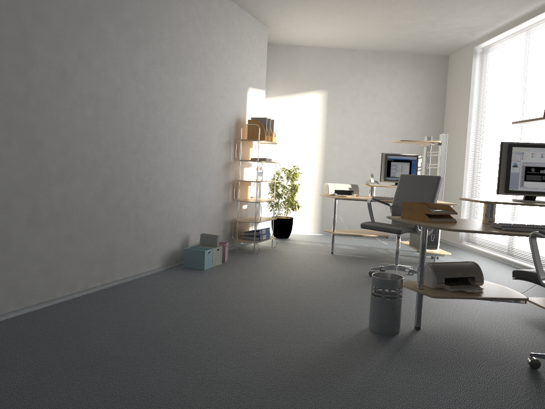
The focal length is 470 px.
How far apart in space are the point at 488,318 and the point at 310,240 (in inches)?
143

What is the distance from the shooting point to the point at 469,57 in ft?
22.9

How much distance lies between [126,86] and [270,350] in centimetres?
255

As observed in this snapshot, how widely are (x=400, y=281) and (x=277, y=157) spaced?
472 cm

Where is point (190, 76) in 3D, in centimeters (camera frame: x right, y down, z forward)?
(-84, -132, 488)

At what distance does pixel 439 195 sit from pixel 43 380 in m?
4.92

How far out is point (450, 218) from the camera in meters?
3.24

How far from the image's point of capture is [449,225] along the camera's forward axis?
120 inches

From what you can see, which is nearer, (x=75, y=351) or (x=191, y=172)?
(x=75, y=351)

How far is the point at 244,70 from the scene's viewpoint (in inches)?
237

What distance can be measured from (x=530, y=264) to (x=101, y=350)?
496 centimetres

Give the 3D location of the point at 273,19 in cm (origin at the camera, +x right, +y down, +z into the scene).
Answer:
(1, -243, 619)

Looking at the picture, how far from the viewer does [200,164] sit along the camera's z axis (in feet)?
17.0

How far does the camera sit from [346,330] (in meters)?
3.12

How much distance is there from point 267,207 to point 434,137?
2965mm

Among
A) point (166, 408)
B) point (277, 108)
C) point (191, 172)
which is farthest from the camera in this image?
point (277, 108)

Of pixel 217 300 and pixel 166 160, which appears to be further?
pixel 166 160

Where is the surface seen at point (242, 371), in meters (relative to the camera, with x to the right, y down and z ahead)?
(-0.15, 0.86, 2.42)

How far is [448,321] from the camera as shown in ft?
11.2

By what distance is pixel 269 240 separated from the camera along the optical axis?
6.81 meters

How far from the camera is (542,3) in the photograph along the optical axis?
17.1ft

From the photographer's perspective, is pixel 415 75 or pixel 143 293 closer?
pixel 143 293

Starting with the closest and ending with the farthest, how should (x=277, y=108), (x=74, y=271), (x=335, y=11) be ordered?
1. (x=74, y=271)
2. (x=335, y=11)
3. (x=277, y=108)
